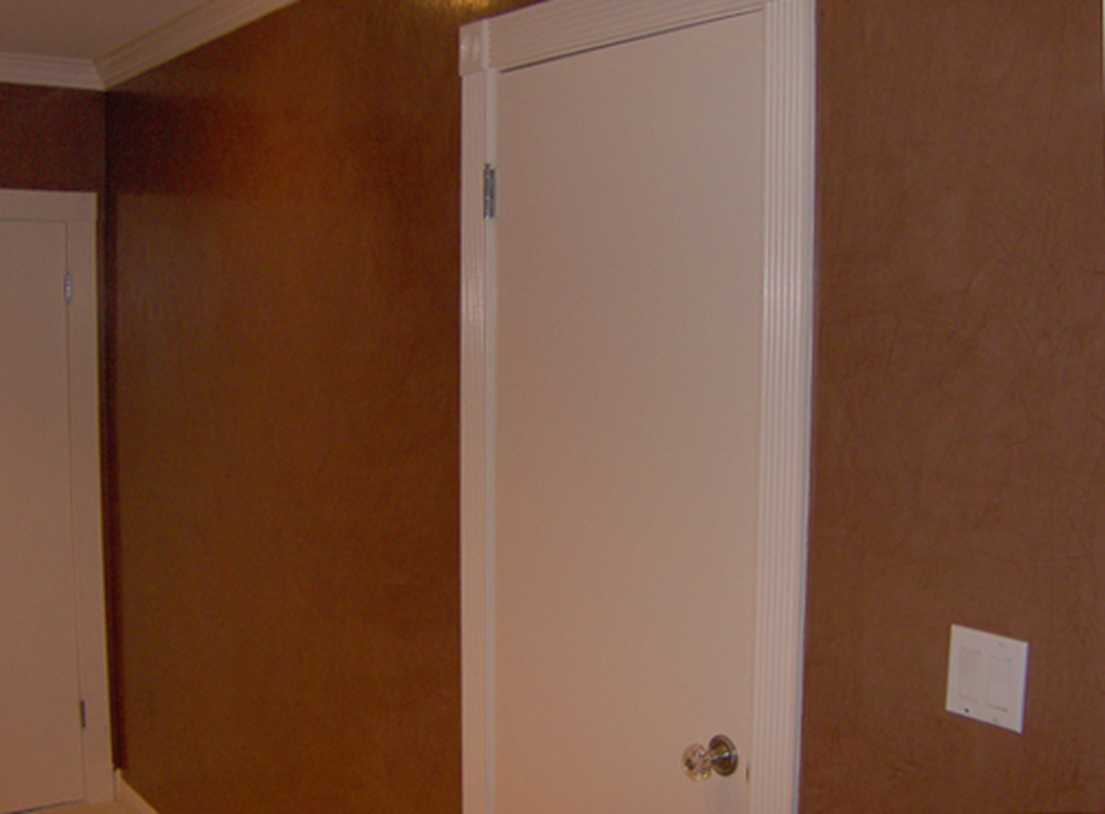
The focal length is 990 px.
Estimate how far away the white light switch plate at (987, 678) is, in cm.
127.3
